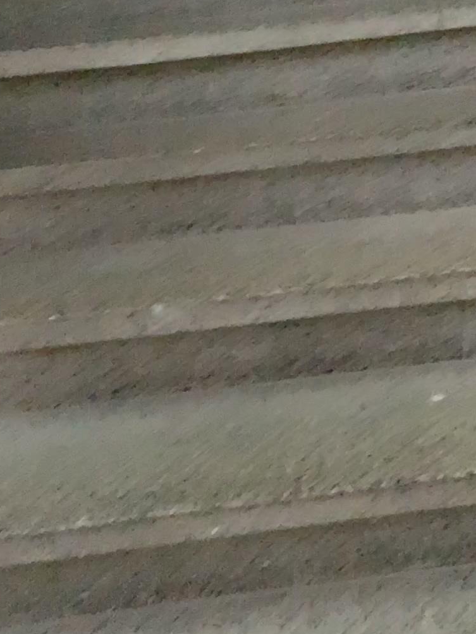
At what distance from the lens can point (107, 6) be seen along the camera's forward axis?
218 centimetres

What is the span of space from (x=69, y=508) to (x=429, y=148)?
35.0 inches

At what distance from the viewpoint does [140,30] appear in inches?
82.7

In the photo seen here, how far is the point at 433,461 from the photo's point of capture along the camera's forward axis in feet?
4.26

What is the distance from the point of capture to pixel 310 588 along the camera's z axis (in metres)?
1.33

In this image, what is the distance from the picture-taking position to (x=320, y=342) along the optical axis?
1.54 metres

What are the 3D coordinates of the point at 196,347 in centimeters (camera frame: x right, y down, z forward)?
(-6, 5, 154)

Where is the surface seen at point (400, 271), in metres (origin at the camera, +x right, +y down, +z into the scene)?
(0.24, -0.07, 1.50)

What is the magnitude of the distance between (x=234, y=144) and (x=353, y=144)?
21cm

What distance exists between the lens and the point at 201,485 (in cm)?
131

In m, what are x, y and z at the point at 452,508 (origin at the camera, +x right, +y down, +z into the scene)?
(0.27, 0.24, 1.29)

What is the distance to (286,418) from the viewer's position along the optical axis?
1455 mm

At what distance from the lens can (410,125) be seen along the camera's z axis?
5.87 feet

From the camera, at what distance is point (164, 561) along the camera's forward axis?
130 centimetres

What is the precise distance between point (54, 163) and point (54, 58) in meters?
0.29
